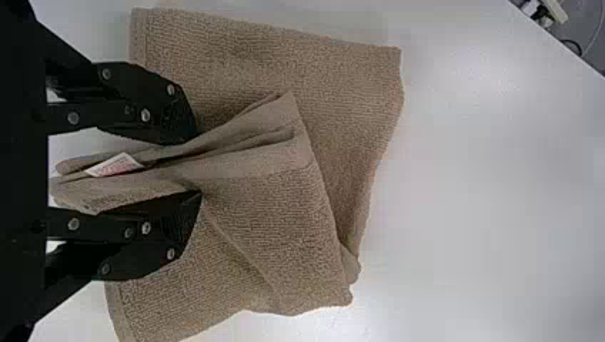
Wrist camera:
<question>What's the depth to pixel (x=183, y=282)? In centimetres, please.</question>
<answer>21.8</answer>
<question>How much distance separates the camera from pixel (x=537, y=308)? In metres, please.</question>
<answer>0.363</answer>
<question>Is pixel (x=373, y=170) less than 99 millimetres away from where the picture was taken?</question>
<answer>no</answer>
